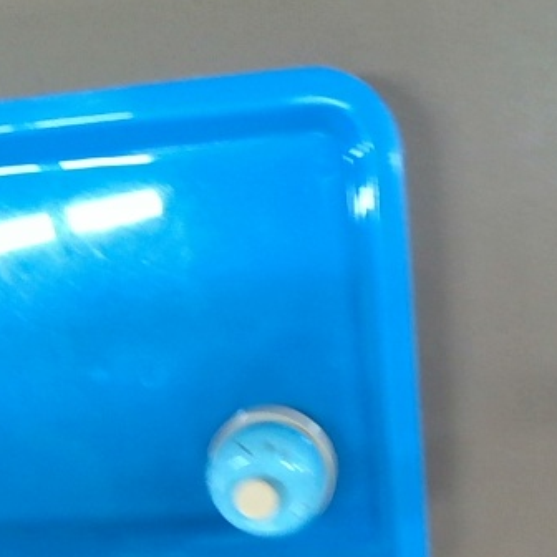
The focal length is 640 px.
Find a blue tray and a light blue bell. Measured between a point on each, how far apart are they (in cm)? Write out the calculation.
Blue tray: at (0, 388), depth: about 33.9 cm
Light blue bell: at (269, 469), depth: about 29.8 cm
Offset across the image: about 15.4 cm
Depth offset = 33.9 - 29.8 = 4.1 cm
Distance = sqrt(offset across the image^2 + depth offset^2) = sqrt(15.4^2 + 4.1^2) = 15.9 cm
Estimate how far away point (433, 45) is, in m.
0.282
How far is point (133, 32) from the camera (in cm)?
29.0
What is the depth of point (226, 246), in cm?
30.9
